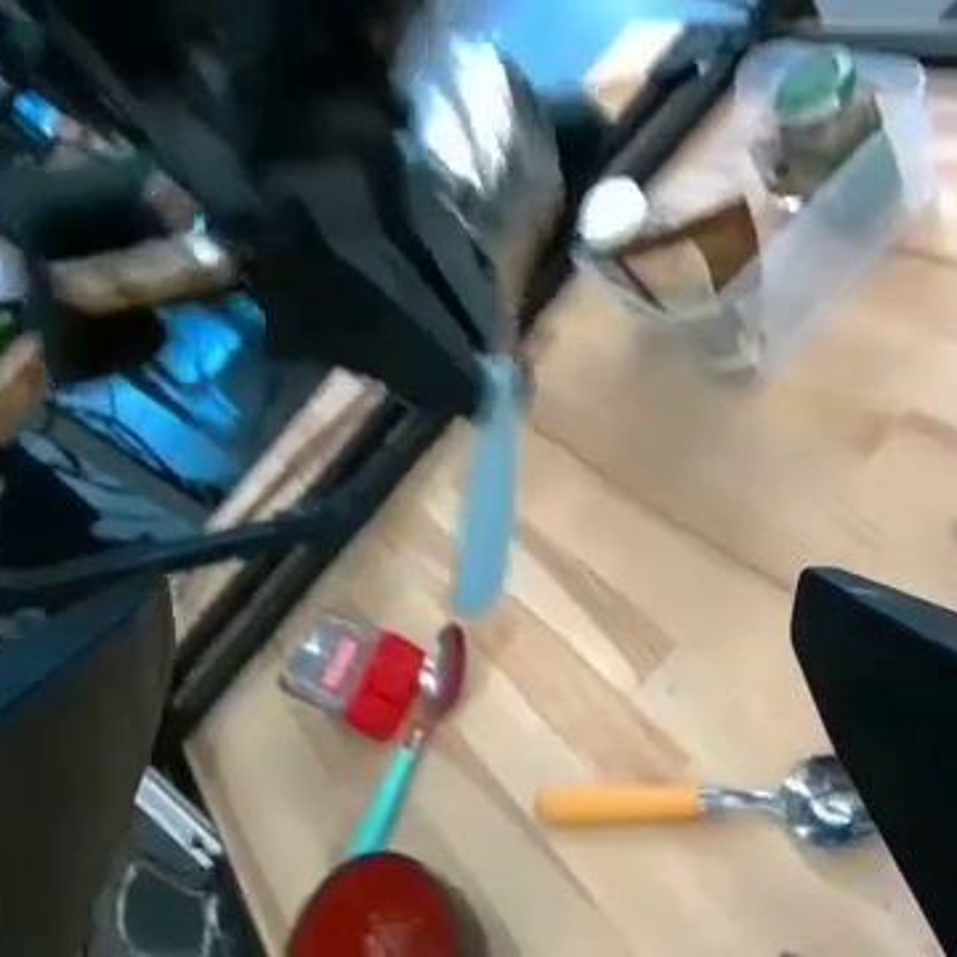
Prompt: How far is the spoon at <814, 801> from the end effector fingertips?
Response: 343 millimeters

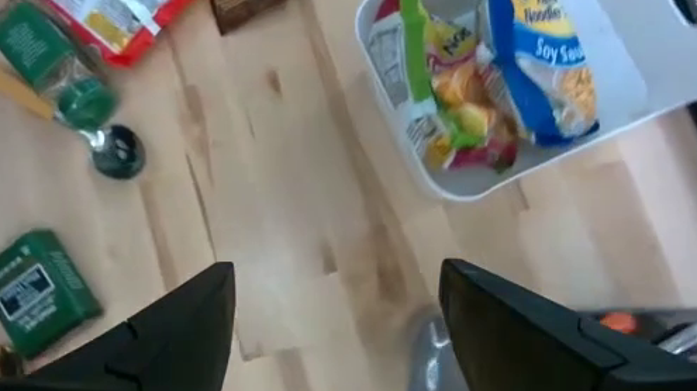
Prompt: How far is the white bin at <693, 61> from the end effector fingertips?
Response: 307 millimeters

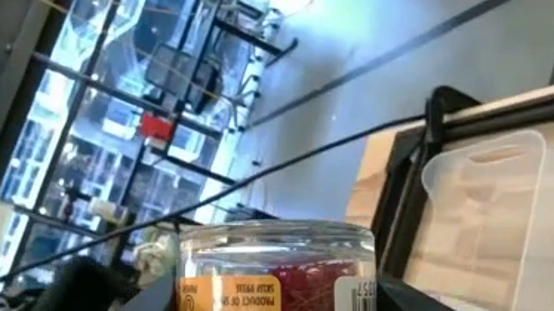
Prompt: How far is the spice jar at <276, 283> from the end effector fingertips?
Response: 28 millimeters

